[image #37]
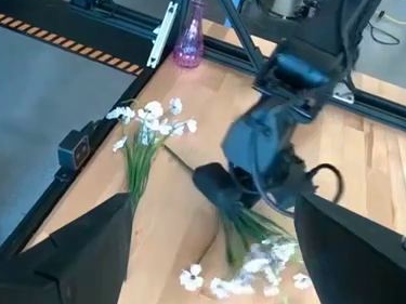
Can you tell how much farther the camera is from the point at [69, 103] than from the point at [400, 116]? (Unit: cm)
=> Subtracting the depth of the point at [400, 116] from that of the point at [69, 103] gives 97.9cm.
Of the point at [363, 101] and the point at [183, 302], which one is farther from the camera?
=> From the camera's viewpoint, the farther of the point at [183, 302] and the point at [363, 101] is the point at [363, 101].
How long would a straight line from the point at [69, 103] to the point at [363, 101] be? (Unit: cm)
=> The distance from the point at [69, 103] to the point at [363, 101] is 147.3cm.
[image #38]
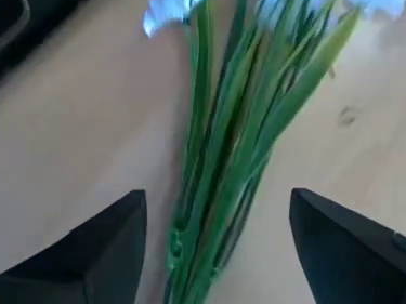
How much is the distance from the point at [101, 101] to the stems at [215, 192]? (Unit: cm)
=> The estimated distance from the stems at [215, 192] to the point at [101, 101] is 5.9cm.
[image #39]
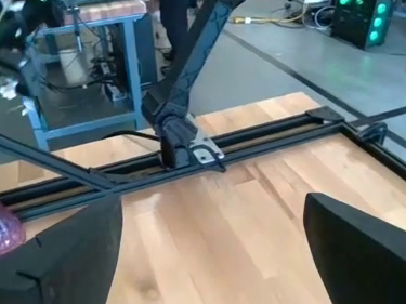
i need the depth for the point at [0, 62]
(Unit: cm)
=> The depth of the point at [0, 62] is 37.1cm.
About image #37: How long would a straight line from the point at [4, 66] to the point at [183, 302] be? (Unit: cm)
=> Between the point at [4, 66] and the point at [183, 302], the distance is 195.5cm.
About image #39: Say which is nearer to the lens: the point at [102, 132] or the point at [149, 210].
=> Weighing the point at [102, 132] against the point at [149, 210] for camera distance, the nearer is the point at [149, 210].
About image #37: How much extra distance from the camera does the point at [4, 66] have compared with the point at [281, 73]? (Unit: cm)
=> The depth of the point at [4, 66] exceeds that of the point at [281, 73] by 151.6cm.
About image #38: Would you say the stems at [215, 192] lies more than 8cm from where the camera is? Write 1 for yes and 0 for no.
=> 1
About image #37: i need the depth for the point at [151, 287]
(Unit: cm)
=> From the lens, the point at [151, 287] is about 46.4cm away.
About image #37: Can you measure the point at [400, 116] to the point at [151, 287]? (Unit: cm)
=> The 3D distance between the point at [400, 116] and the point at [151, 287] comes to 71.3cm.
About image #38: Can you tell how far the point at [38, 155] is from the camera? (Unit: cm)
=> Seen from the camera, the point at [38, 155] lies at a depth of 12.8cm.
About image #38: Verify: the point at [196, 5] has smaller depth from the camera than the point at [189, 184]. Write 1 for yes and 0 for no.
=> 0
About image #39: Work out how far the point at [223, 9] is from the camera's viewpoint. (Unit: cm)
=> The depth of the point at [223, 9] is 53.9cm.
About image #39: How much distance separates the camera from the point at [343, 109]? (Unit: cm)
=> The point at [343, 109] lies at roughly 250.7cm from the camera.
